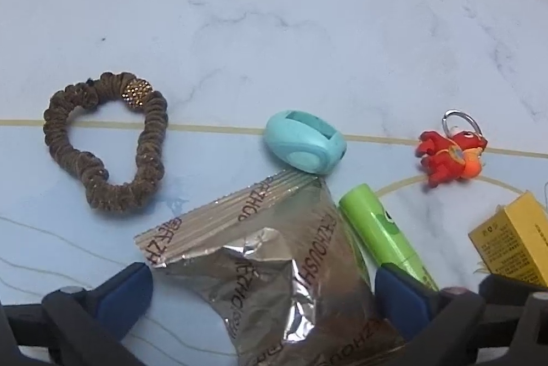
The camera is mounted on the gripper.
Okay, and how long is the teal toy near (297, 138)? Answer: 3.8 cm
Give an estimate of the distance between the green tube near (361, 207) and the foil snack bag near (273, 256). Answer: 6.5 cm
Tell me how far it is between the teal toy near (297, 138) and the red keychain near (450, 157). Answer: 8.9 cm
